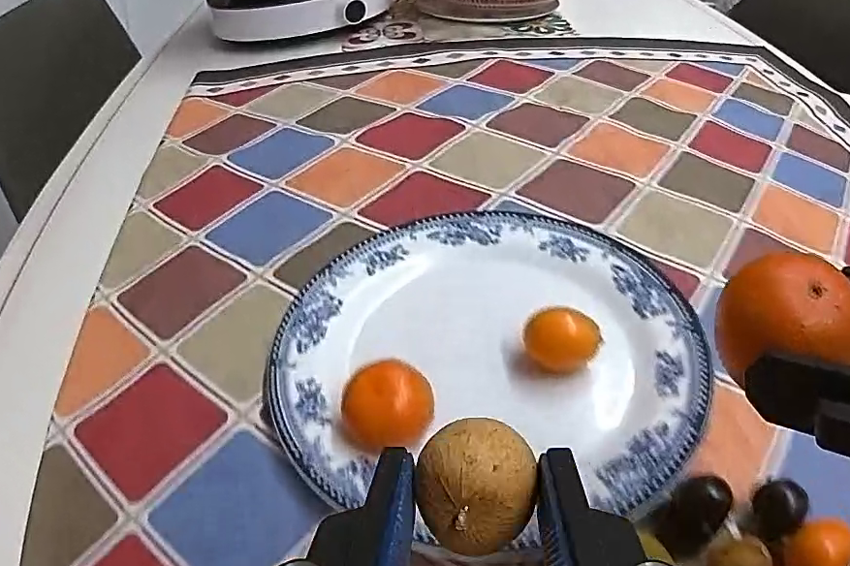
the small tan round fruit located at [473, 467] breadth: 2.4 centimetres
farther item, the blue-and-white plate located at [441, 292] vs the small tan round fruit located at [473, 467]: The blue-and-white plate
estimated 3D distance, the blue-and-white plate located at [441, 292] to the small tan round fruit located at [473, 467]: 22.3 centimetres
